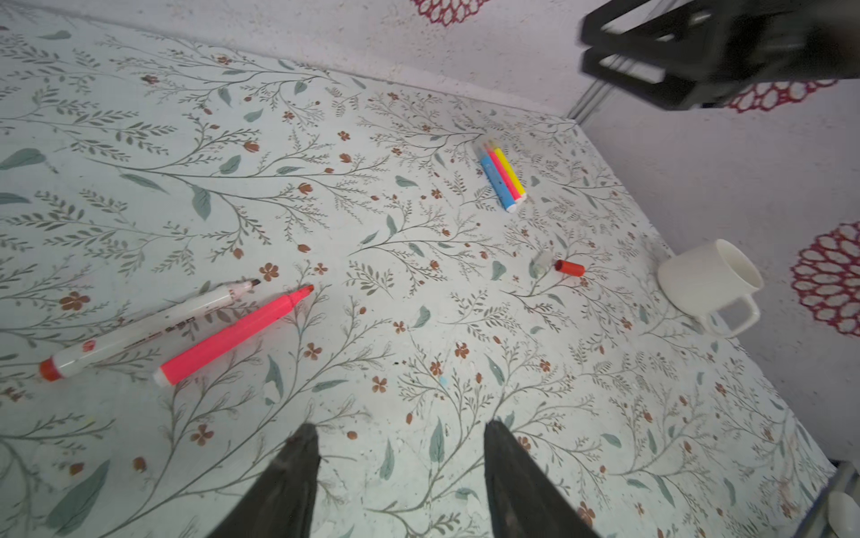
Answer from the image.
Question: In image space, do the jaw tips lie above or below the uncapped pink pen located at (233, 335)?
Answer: below

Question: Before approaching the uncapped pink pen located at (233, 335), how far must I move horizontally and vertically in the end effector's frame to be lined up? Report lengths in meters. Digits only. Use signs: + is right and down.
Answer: [-0.127, 0.059]

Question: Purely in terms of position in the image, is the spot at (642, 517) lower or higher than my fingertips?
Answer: lower

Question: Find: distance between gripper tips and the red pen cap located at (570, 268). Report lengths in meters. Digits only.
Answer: 0.401

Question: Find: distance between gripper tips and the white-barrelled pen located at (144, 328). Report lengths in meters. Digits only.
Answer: 0.219

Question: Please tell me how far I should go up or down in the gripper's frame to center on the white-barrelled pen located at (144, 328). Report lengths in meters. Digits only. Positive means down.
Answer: 0.045

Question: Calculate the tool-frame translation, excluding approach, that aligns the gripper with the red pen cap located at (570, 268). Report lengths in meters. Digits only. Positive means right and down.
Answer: [0.235, 0.102]

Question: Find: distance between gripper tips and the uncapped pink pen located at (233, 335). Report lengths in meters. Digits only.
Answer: 0.186

